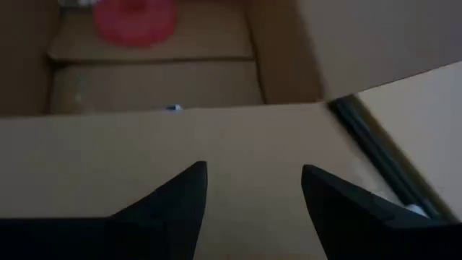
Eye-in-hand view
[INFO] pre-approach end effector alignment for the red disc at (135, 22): 16.2 centimeters to the left, 8.6 centimeters up
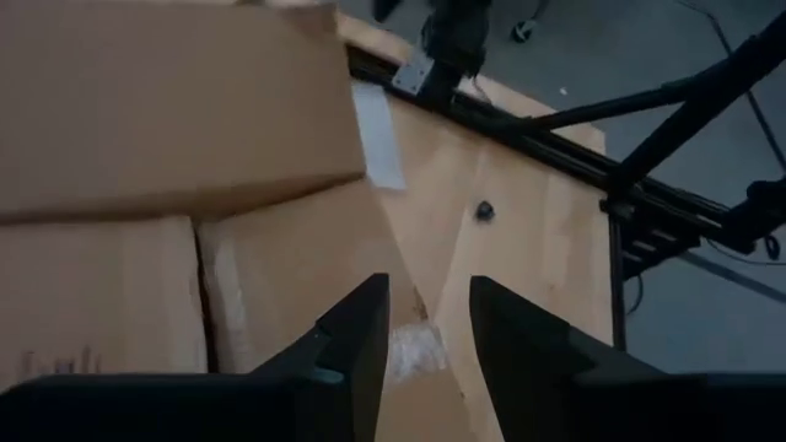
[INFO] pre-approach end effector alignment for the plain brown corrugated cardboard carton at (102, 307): 18.8 centimeters to the left, 7.3 centimeters down
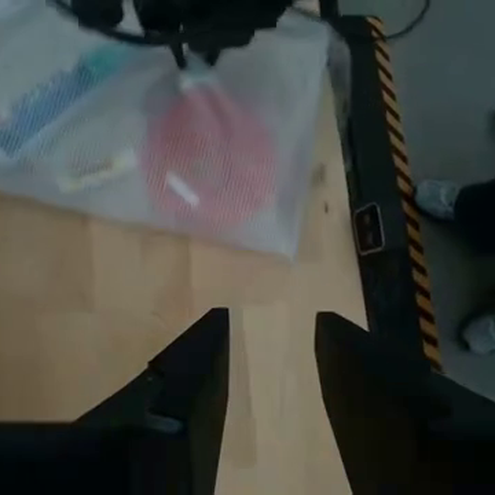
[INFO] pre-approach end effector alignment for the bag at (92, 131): 14.2 centimeters to the left, 2.0 centimeters up
